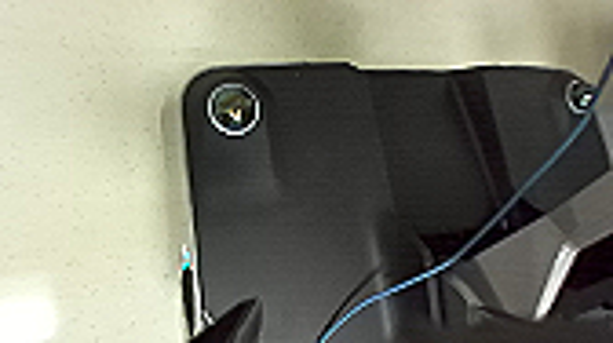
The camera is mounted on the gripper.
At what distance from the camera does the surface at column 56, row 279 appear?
Approx. 54.8 cm.
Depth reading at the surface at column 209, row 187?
Approx. 33.7 cm.
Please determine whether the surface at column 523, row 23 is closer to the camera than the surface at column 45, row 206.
No.
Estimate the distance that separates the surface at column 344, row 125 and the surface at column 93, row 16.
Approx. 52.4 cm.
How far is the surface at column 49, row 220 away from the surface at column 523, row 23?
Approx. 121.4 cm.
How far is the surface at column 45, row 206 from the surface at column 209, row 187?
Approx. 40.1 cm.
